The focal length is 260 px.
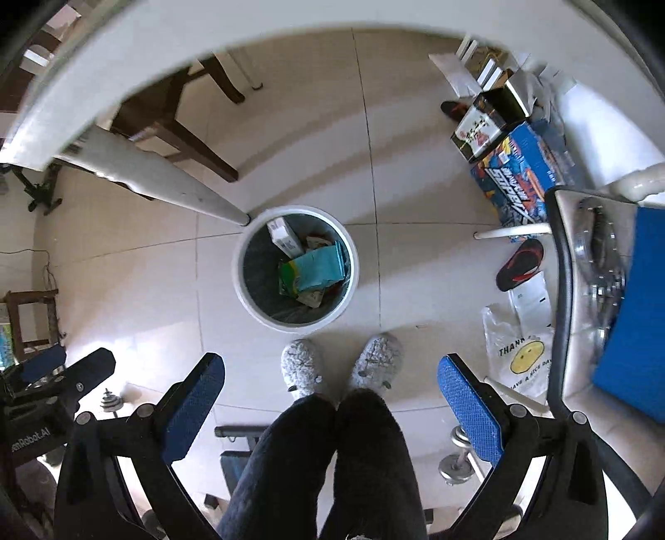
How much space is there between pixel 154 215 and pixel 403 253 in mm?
900

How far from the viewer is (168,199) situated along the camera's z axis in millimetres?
379

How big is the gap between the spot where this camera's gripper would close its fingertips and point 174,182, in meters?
0.418

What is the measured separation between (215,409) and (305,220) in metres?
0.733

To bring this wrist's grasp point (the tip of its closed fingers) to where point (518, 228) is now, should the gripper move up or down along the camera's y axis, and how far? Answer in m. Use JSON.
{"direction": "up", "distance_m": 0.162}

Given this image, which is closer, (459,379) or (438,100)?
(459,379)

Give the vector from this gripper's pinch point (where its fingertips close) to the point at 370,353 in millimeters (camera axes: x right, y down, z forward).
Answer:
(104, 150, 538)

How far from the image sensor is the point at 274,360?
29.57 inches

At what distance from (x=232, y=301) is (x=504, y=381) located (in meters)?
0.890

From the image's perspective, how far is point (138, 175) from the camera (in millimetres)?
279

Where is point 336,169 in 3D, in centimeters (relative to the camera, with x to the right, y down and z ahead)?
(1.4, -34.6, 72.3)

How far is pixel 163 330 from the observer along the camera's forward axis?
31.02 inches

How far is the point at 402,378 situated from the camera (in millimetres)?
720

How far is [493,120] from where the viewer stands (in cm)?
45.4

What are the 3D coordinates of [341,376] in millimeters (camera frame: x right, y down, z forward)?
(31, 278, 734)

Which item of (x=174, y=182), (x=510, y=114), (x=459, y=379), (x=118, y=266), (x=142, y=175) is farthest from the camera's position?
(x=118, y=266)

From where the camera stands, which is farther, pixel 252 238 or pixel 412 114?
pixel 412 114

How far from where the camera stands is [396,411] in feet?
2.372

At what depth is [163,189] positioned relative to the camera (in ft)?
1.134

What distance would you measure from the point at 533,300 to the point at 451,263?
33.7cm

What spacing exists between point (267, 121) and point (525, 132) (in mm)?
780

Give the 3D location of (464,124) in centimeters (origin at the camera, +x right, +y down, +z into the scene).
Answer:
(39.2, -46.9, 57.4)

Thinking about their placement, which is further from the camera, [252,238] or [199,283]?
[199,283]

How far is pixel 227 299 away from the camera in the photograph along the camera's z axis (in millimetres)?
760

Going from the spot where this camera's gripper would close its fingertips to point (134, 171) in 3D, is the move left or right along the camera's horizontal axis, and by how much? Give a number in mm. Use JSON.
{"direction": "left", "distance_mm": 291}

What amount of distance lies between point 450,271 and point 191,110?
1153mm

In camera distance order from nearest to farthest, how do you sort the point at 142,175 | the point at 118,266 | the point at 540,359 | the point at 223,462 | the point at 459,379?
the point at 459,379, the point at 142,175, the point at 540,359, the point at 223,462, the point at 118,266
